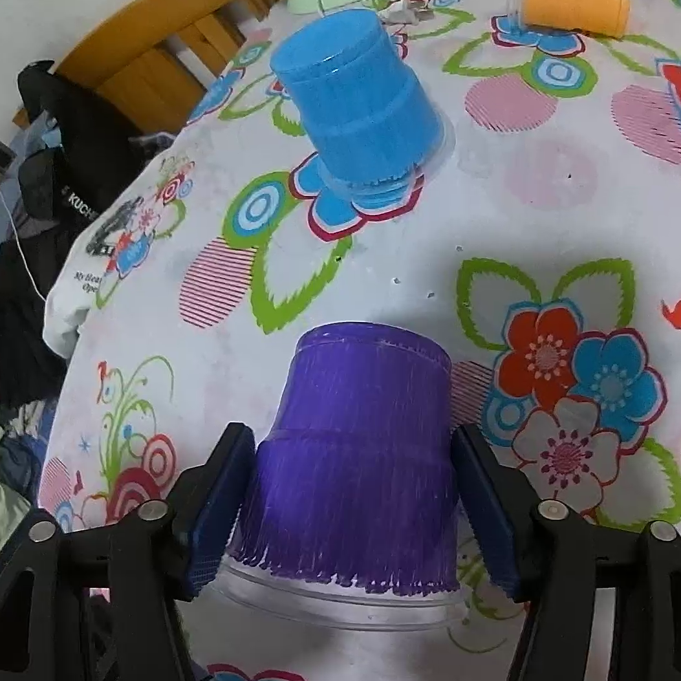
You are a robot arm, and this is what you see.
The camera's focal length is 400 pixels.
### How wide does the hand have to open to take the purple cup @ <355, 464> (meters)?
Maybe 0.051 m.

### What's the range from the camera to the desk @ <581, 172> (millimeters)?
155 mm, roughly.

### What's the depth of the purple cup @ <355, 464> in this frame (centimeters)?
I'd say 9.1 cm.

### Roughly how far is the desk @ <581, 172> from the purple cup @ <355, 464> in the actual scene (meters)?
~0.164 m

